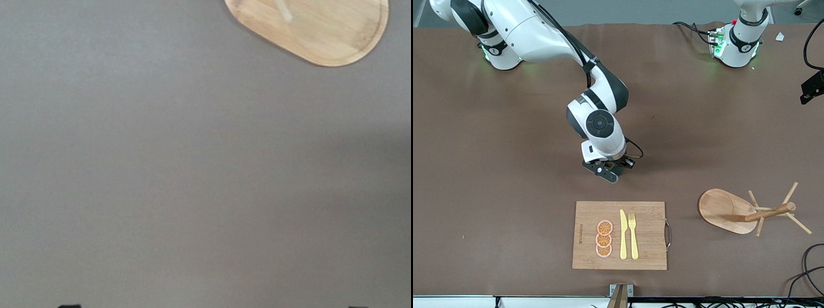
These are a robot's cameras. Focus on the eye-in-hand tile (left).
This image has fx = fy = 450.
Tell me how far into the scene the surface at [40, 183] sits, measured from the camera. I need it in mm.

640 mm

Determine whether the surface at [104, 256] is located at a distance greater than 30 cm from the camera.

yes

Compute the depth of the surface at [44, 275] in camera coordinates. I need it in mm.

662 mm

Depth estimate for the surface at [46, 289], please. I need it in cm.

66.5 cm

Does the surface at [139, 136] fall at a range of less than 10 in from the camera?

no

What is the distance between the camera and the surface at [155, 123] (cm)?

61.3 cm

